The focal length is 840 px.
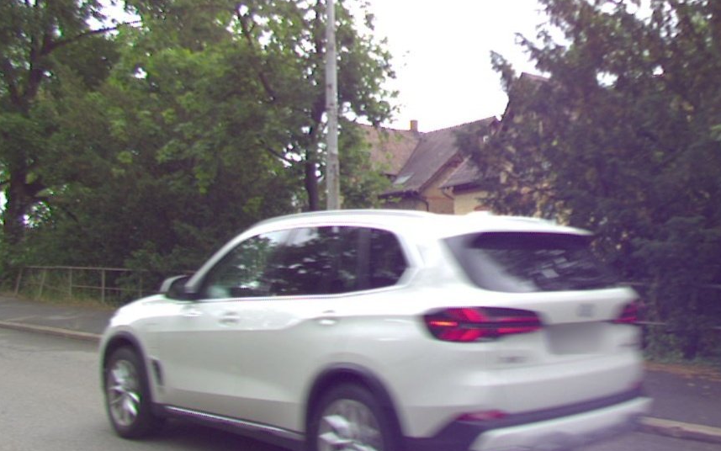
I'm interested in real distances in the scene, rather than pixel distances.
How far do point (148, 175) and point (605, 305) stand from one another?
19797 mm

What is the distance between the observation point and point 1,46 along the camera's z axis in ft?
84.5

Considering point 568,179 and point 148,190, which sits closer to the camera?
point 568,179

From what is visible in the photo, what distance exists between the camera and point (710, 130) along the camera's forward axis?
8.78 m

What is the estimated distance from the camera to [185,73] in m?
19.6

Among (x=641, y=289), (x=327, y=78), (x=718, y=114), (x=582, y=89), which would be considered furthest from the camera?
(x=327, y=78)

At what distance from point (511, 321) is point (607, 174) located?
8.01 metres

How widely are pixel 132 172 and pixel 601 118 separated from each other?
13653mm

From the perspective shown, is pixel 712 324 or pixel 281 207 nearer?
pixel 712 324

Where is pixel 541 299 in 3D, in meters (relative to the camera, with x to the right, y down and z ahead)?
(0.88, 0.35, 4.00)

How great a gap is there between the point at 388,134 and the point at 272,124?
3.70 metres

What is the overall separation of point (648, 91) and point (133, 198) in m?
13.9

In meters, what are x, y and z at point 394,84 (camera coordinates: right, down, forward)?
(0.81, -3.06, 18.91)

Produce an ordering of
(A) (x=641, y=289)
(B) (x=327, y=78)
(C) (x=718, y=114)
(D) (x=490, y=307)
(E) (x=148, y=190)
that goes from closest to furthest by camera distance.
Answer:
(A) (x=641, y=289)
(D) (x=490, y=307)
(C) (x=718, y=114)
(B) (x=327, y=78)
(E) (x=148, y=190)

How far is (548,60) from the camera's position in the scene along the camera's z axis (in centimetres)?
978

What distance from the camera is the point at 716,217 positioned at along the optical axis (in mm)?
10090

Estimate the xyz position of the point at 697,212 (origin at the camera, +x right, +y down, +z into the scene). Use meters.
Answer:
(4.21, -0.16, 9.96)

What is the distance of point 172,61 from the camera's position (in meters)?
17.4

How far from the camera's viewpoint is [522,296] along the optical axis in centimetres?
416

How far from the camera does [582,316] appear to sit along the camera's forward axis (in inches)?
150

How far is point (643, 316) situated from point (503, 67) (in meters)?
9.15

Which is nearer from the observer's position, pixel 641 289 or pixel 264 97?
pixel 641 289

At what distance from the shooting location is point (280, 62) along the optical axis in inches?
662
